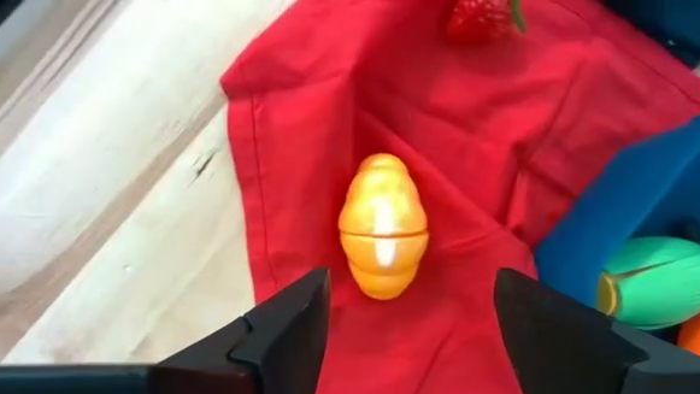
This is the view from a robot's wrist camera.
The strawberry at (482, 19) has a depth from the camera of 20 centimetres.
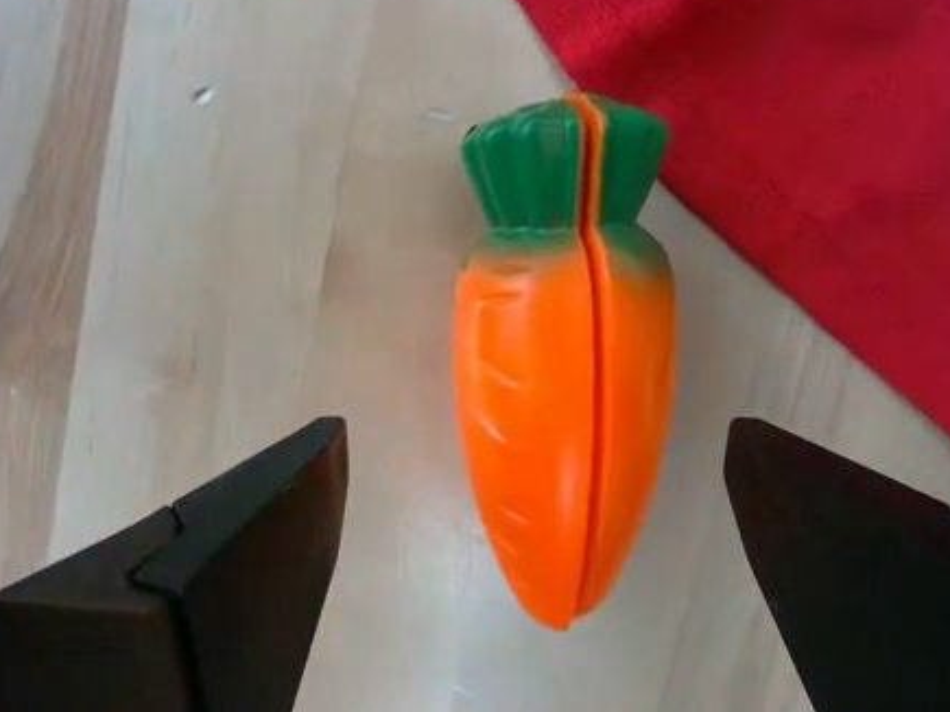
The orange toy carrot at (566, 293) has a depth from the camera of 11 centimetres.
